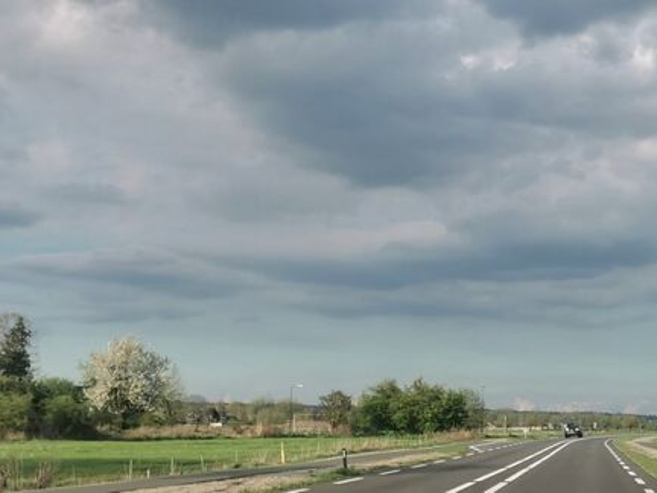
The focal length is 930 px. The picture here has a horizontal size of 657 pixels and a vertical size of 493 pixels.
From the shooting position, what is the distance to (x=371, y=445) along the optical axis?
6958 cm

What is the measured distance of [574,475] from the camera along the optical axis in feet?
113

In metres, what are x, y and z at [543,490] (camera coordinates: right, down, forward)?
(6.13, 6.96, 26.19)

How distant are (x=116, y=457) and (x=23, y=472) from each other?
22359 millimetres

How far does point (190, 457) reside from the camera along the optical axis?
188ft

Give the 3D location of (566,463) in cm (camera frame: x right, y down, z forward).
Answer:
(1180, 1075, 4551)

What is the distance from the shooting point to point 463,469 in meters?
39.6

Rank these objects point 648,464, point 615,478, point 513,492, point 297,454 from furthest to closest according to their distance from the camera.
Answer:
point 297,454, point 648,464, point 615,478, point 513,492

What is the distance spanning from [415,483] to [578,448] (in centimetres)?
4849

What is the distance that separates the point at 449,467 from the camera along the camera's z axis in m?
41.2

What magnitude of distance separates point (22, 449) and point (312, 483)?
50.7m

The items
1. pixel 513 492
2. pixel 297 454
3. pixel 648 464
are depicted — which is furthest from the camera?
pixel 297 454

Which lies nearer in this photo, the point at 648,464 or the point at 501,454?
the point at 648,464

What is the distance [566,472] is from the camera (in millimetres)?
36844

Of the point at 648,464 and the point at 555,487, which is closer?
the point at 555,487

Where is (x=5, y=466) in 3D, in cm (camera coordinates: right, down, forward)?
(-986, 673, 2941)

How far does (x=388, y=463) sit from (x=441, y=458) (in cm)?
827

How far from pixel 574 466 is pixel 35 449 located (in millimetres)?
47730

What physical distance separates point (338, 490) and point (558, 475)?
1191 cm

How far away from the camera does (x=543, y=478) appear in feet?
106

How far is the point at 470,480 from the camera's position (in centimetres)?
3146

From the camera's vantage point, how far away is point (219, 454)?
61758 millimetres
